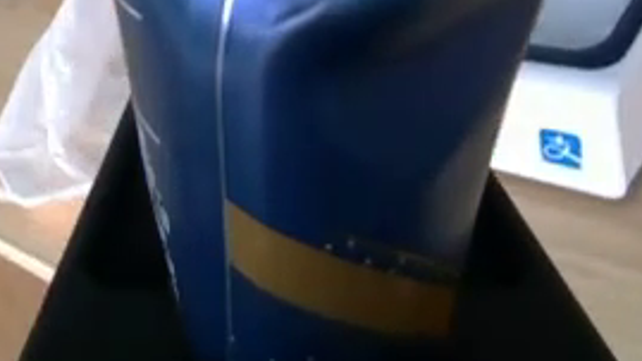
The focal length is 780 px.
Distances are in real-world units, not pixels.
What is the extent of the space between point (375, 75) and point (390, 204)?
1.2 cm

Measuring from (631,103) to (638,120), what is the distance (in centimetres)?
1.3

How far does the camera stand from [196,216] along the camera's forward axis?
62mm

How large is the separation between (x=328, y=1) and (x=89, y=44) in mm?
529

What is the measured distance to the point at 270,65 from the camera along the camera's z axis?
0.05 metres

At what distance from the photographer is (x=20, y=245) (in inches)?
18.70

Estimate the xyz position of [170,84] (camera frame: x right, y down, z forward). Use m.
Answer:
(-0.011, -0.007, 0.056)

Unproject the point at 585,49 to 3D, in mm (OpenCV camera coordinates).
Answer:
(107, -54, 335)

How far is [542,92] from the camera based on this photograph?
32.8 cm

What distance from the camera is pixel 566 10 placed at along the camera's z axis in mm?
356

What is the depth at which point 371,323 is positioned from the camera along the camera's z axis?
0.224ft

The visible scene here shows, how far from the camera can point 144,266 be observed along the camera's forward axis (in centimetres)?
8.2

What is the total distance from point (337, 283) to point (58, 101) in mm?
480

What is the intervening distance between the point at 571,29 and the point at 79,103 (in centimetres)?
31.3

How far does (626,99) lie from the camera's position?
0.32 metres

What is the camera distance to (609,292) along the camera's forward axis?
32.4 cm

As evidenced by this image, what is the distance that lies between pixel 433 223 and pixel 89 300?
0.04 meters

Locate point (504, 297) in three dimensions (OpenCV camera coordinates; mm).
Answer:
(18, 12, 85)
